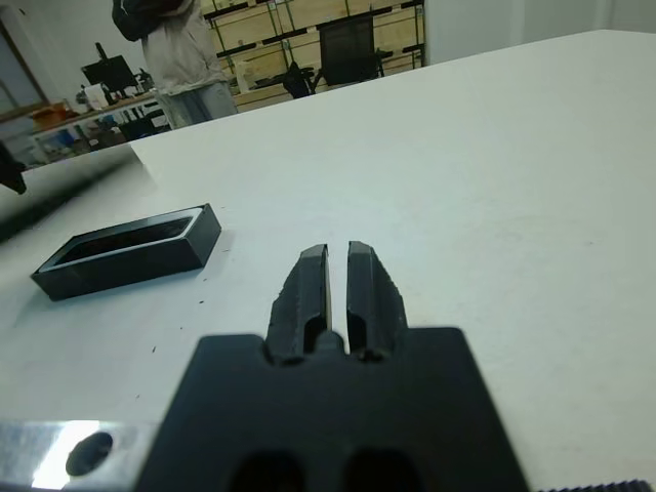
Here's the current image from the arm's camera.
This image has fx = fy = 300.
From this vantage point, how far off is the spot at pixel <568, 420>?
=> 0.09 meters
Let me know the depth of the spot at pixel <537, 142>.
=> 0.25 meters
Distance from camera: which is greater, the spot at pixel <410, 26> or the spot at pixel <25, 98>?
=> the spot at pixel <25, 98>
